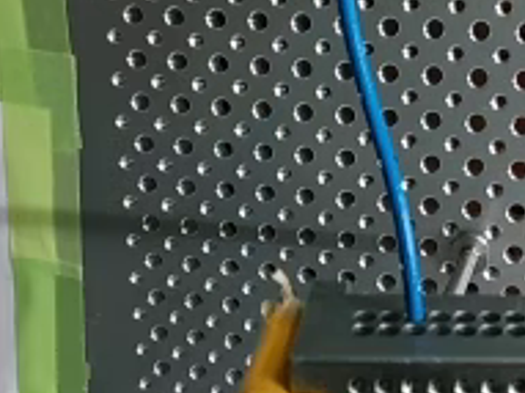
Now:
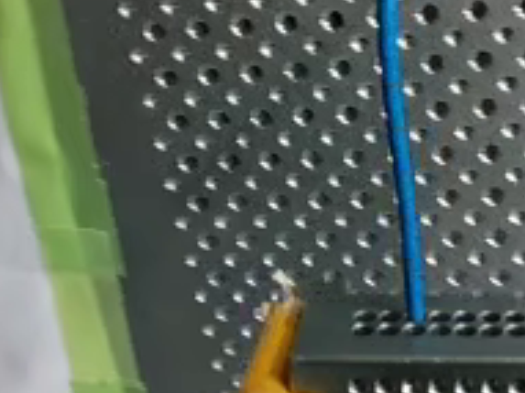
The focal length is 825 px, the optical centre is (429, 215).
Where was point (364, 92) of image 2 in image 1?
out of view
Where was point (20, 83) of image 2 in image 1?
[35, 350]
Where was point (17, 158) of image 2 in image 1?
out of view
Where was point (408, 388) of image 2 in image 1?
moved
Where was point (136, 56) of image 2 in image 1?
[138, 346]
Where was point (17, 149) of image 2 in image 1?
out of view
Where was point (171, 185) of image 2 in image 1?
out of view
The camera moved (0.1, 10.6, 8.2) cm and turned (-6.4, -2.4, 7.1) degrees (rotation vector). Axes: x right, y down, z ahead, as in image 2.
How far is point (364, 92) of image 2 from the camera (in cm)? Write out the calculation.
In image 1: out of view, so can't triangulate
Estimated depth ≈ 35.4 cm
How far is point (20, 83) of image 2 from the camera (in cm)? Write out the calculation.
In image 1: (35, 350)
Lens distortion: small
Without the rotation = (35, 350) rotated by (6.4, 2.4, -7.1) degrees = (95, 299)
Parallax in y = 299 − 83 = 216 px
Pixels from centre = 299 − 215 = 84 px
Depth = (focal length × move down − pixels from centre × move ahead) ÷ parallax = (825 × 10.6 − 84 × 8.2) ÷ 216 = (8745 − 688.8) ÷ 216 = 8056.2 ÷ 216 = 37.3 cm
